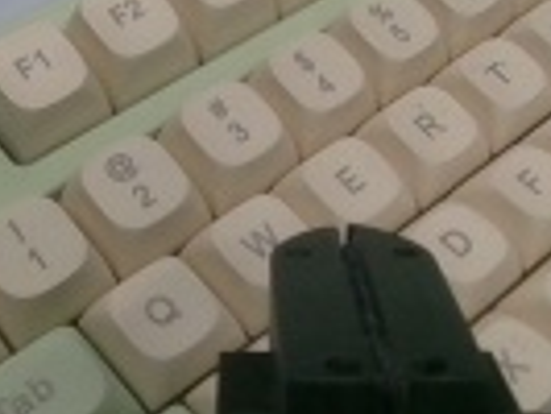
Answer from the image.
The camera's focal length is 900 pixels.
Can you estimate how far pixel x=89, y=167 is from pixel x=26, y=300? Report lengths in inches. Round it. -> The distance is about 1 in.
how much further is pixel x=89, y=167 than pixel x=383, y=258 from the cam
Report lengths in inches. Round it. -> Approximately 2 in.
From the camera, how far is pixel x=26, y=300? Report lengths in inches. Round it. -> Approximately 5 in.
